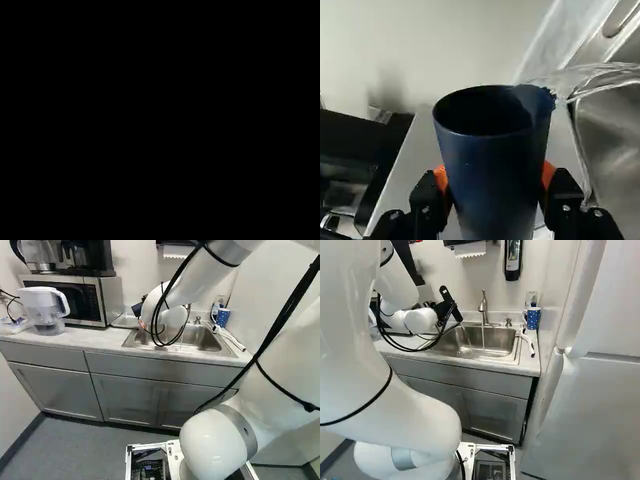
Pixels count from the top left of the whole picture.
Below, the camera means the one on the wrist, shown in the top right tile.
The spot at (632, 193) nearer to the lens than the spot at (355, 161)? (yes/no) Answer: yes
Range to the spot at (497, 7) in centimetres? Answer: 41.8
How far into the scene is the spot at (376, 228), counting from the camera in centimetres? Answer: 11.4
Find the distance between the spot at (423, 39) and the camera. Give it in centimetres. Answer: 49.3
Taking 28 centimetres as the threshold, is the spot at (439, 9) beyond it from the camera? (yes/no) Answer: yes
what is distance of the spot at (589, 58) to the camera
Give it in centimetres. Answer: 36.7
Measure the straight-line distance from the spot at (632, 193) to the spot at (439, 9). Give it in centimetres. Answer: 52.1
